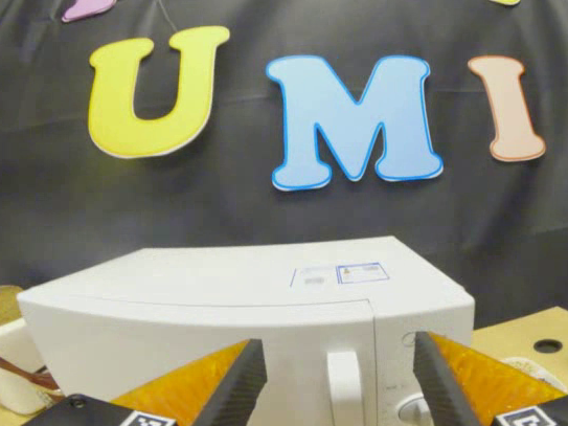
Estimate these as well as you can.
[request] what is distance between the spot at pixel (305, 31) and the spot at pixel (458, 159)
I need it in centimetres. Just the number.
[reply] 48.6
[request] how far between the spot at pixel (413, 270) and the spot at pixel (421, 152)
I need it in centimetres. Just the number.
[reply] 44.2
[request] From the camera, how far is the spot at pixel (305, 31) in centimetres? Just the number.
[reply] 67.0
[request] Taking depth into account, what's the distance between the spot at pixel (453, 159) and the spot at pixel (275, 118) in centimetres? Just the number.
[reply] 39.7
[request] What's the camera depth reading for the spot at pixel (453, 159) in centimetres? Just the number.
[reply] 64.8
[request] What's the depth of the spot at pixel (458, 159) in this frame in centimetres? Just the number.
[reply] 64.7
